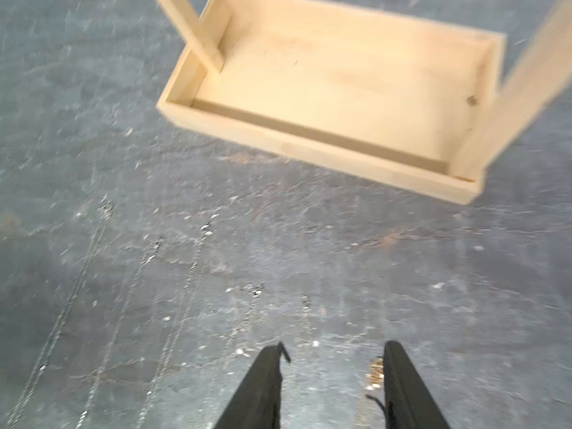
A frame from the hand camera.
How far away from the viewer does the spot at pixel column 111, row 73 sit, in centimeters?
Its depth is about 40 cm.
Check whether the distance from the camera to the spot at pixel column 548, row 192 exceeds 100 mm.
yep
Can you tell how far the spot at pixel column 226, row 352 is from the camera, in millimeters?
The spot at pixel column 226, row 352 sits about 290 mm away.
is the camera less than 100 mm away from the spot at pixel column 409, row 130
nope
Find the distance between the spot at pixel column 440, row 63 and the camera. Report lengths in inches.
The depth is 12 in.
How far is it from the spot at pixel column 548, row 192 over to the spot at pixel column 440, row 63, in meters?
~0.16 m
